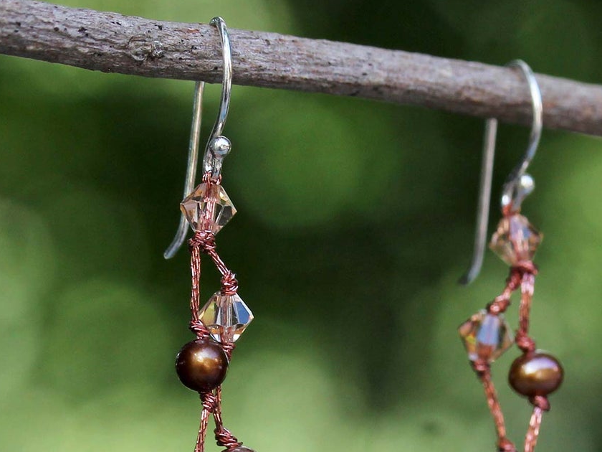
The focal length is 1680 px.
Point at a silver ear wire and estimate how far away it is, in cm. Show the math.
Position in the image: (214, 138)
Edges: (170, 258), (224, 21)
Span in pixels = √((224 - 170)² + (258 - 21)²) = 243 px
Real span ≈ 1.9 cm
Depth = focal length × real span / span in pixels = 1680 × 1.9 / 243 = 13.1 cm
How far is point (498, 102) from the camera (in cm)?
14.3
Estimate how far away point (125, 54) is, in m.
0.128
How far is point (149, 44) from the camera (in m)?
0.128
